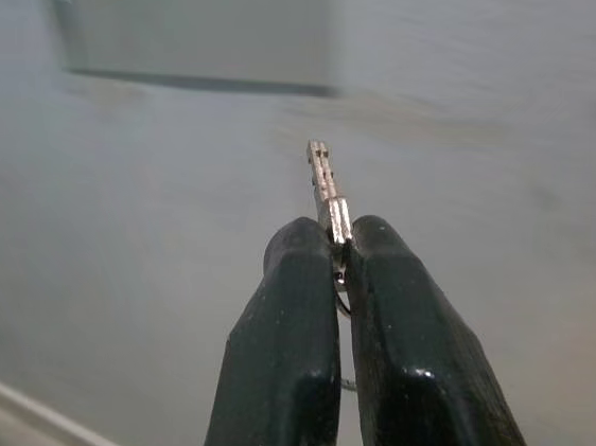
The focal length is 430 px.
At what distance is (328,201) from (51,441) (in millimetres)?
1126

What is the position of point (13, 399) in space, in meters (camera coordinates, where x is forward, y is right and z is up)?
(0.977, -0.640, -0.397)

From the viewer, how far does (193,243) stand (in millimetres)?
477

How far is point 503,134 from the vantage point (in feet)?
0.949

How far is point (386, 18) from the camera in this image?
28.2cm

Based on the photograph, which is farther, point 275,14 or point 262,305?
point 275,14

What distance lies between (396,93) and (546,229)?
14.7 cm

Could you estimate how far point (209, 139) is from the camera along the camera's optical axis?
1.297ft

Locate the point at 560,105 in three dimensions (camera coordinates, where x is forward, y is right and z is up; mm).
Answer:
(267, 166, 74)

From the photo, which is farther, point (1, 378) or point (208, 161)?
point (1, 378)

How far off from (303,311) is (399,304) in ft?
0.050

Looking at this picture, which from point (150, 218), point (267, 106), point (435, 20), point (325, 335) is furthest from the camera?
point (150, 218)

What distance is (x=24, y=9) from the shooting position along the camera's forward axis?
409 mm

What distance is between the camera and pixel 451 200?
328 mm

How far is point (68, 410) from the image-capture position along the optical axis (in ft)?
2.960

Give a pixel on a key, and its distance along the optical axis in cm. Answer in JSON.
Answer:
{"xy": [325, 177], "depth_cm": 11.0}

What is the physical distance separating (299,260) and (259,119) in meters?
0.305

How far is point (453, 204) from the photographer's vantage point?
328 millimetres
